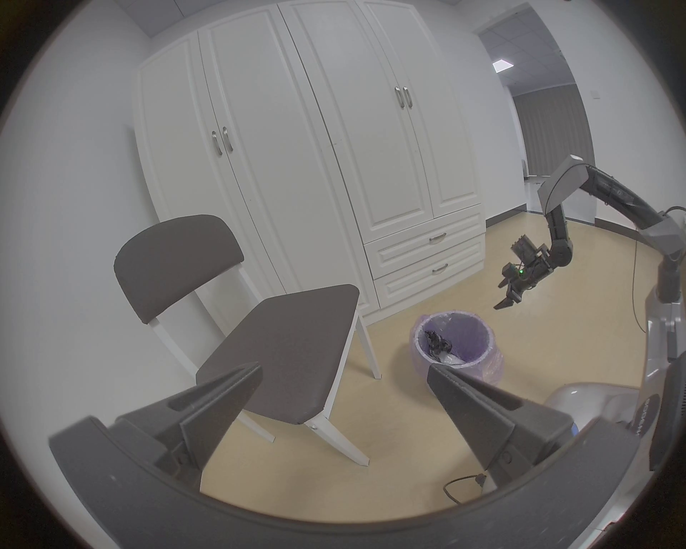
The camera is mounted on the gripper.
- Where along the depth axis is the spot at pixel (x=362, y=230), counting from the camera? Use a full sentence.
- Seen from the camera, the spot at pixel (x=362, y=230) lies at a depth of 31.4 inches.
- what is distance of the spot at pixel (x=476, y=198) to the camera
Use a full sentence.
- The spot at pixel (x=476, y=198) is at a depth of 34.2 inches.
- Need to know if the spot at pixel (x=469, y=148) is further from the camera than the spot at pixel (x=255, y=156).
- Yep.
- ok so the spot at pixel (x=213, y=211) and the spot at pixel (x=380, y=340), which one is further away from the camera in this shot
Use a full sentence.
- From the camera's viewpoint, the farther of the spot at pixel (x=213, y=211) and the spot at pixel (x=380, y=340) is the spot at pixel (x=380, y=340).
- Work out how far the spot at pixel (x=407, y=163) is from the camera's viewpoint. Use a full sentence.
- The camera is separated from the spot at pixel (x=407, y=163) by 28.8 inches.
